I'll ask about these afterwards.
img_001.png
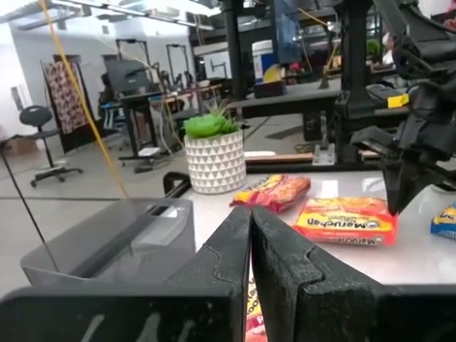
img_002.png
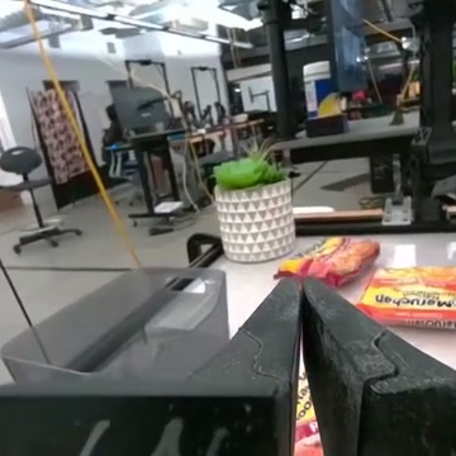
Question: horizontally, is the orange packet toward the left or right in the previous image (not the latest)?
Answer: right

